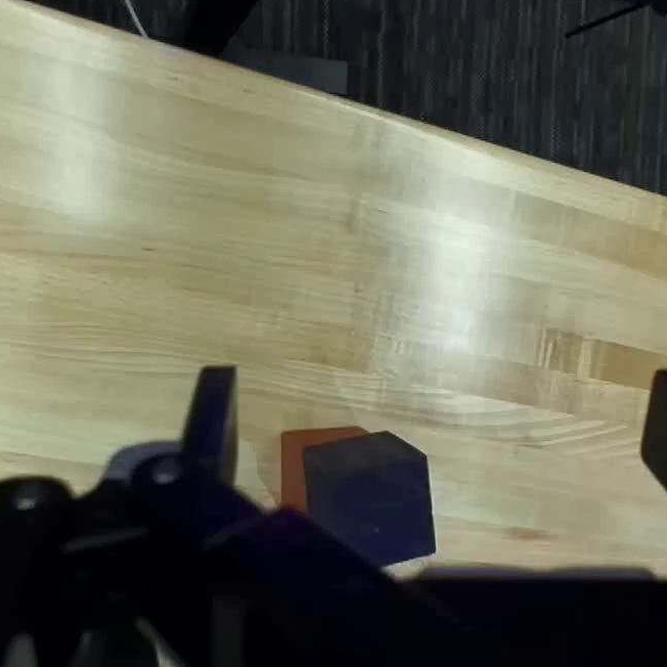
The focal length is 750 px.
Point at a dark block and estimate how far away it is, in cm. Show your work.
Position in the image: (366, 470)
Edge pixels: (308, 506), (429, 493)
Size in pixels = sqrt((429 - 308)^2 + (506 - 493)^2) = 122 px
True size: about 6.1 cm
Depth = focal length * true size / size in pixels = 750 * 6.1 / 122 = 37.5 cm
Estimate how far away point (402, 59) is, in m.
1.469
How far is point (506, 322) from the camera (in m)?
0.477
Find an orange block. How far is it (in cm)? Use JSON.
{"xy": [298, 439], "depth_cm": 43.3}
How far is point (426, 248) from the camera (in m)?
0.459
